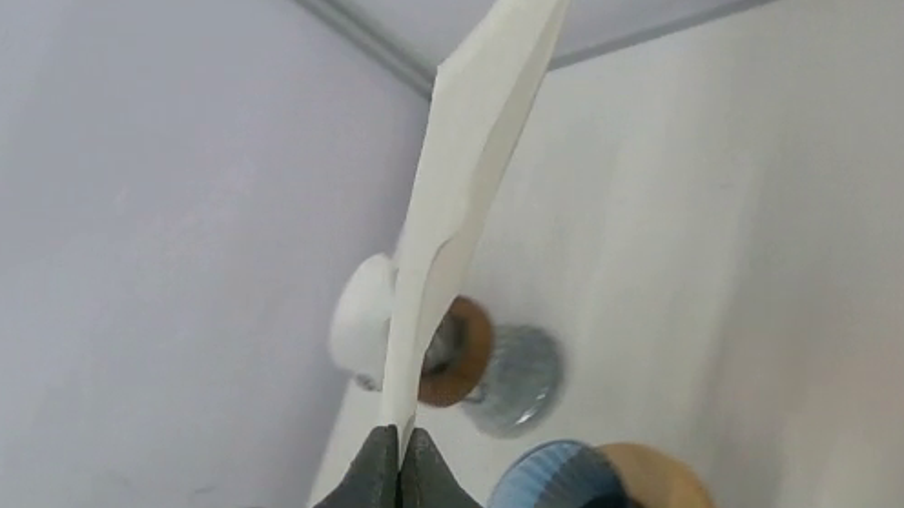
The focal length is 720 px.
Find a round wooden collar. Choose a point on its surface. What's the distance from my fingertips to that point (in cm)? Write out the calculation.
Where the fingertips would meet: pixel (401, 441), depth ~ 14.9 cm
Round wooden collar: pixel (445, 388), depth ~ 59.3 cm
Ahead = object depth - fingertip depth = 59.3 - 14.9 = 44.4 cm
Right of the fingertips ~ 3.3 cm
Down from the fingertips ~ 0.6 cm
Distance = sqrt(ahead**2 + right**2 + down**2) = sqrt(44.4**2 + 3.3**2 + 0.6**2) = 44.5 cm
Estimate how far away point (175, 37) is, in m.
0.770
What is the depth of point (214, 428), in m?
0.848
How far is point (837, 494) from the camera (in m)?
0.440
